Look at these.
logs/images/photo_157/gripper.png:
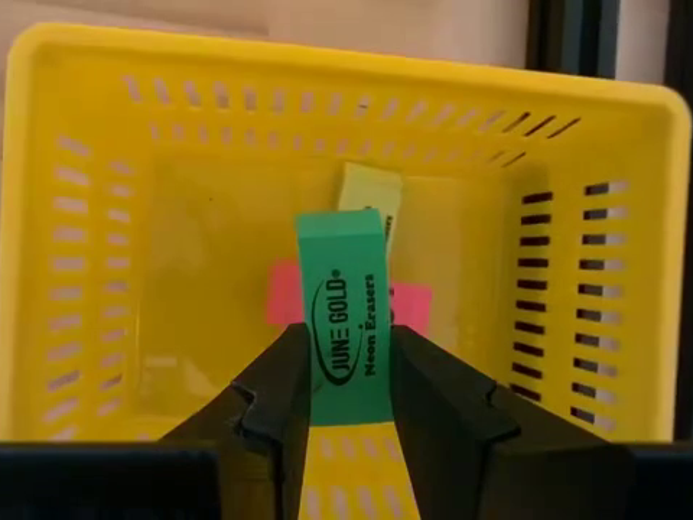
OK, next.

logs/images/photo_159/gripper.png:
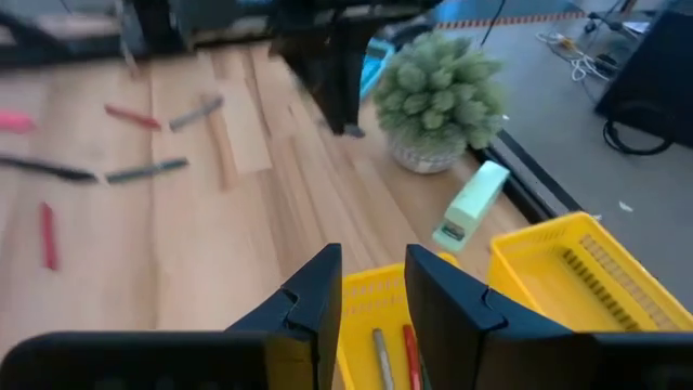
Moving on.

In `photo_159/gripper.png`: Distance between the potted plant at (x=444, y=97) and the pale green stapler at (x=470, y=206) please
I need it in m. Estimated: 0.106 meters.
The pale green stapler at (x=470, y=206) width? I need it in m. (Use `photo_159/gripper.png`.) My estimate is 0.032 meters.
